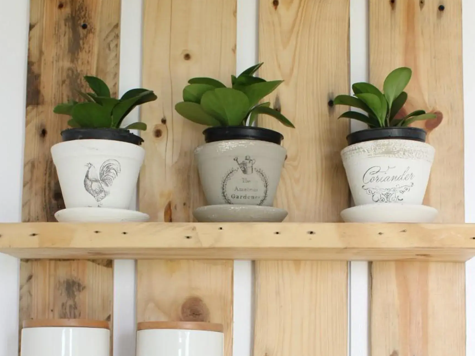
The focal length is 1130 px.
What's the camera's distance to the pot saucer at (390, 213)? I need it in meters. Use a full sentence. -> From the lens, the pot saucer at (390, 213) is about 1.30m away.
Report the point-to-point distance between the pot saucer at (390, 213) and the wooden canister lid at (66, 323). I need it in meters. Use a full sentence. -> The segment joining the pot saucer at (390, 213) and the wooden canister lid at (66, 323) has a length of 0.40m.
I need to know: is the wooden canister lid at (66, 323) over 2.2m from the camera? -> No.
